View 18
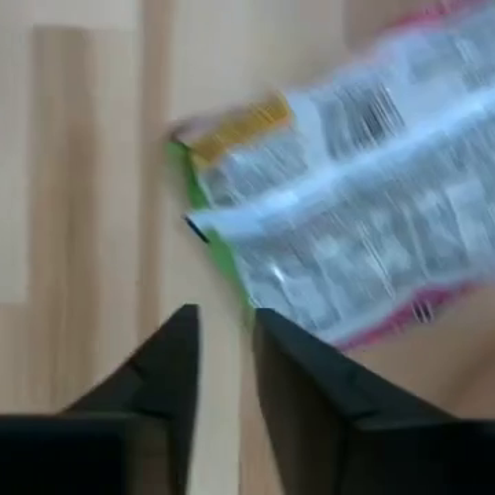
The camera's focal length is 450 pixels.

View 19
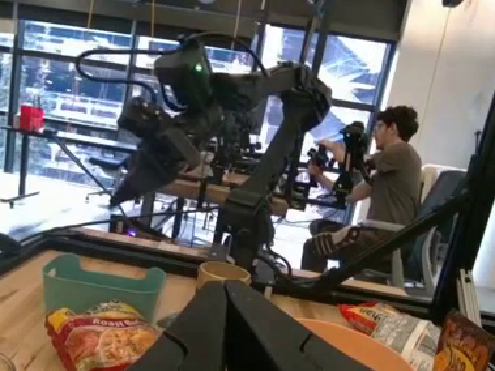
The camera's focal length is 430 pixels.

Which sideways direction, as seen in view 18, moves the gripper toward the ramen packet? right
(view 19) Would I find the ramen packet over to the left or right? left
